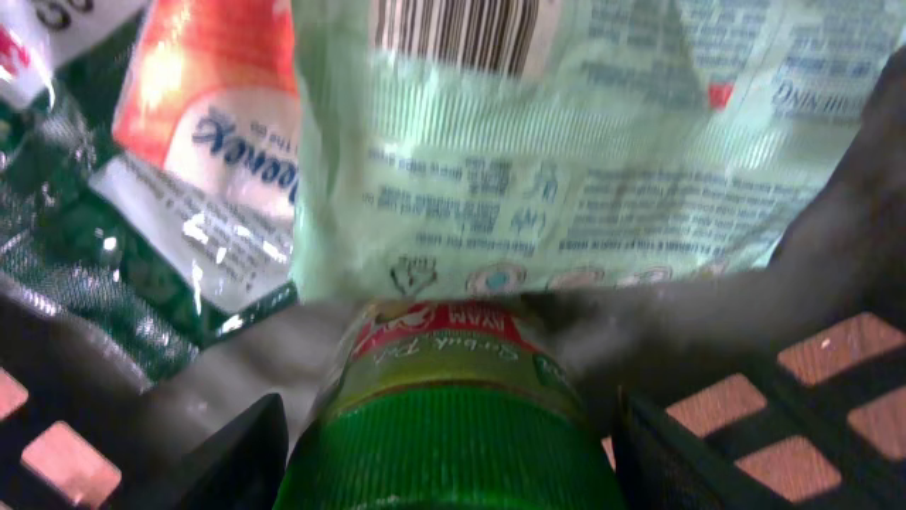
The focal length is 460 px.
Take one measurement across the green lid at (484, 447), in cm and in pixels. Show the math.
True size ≈ 5.2 cm
Edges: (296, 447), (600, 447)
Size in pixels = 600 - 296 = 304 px
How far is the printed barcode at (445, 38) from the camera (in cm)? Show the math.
True size ≈ 2.4 cm
Edges: (373, 38), (532, 38)
Size in pixels = 532 - 373 = 159 px
Depth = focal length · true size / size in pixels = 460 · 2.4 / 159 = 6.9 cm
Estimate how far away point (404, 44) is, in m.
0.067
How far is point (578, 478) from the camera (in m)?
0.068
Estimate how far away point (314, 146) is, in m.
0.080
